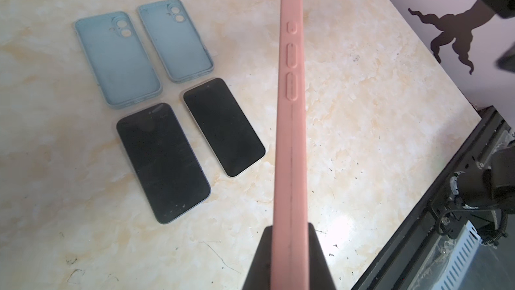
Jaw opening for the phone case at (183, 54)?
Approximately 7.4 cm.

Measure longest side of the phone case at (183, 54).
Approximately 15.3 cm.

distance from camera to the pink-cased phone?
Approximately 6.4 cm.

